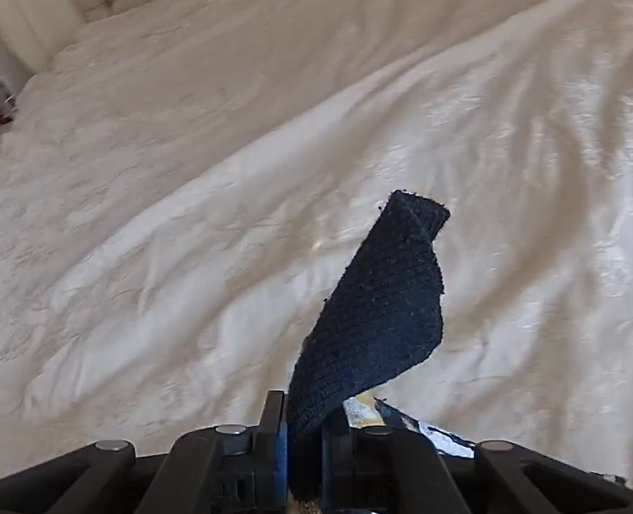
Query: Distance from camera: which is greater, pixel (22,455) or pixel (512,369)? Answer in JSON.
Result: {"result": "pixel (22,455)"}
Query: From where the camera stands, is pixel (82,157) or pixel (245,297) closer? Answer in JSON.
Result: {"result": "pixel (245,297)"}
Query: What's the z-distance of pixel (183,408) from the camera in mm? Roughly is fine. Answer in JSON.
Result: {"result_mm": 446}
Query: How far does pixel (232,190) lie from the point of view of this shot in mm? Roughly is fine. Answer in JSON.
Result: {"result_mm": 659}
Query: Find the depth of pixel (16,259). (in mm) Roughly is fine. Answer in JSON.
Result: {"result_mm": 746}
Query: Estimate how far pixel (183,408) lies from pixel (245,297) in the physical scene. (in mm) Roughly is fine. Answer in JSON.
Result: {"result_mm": 120}
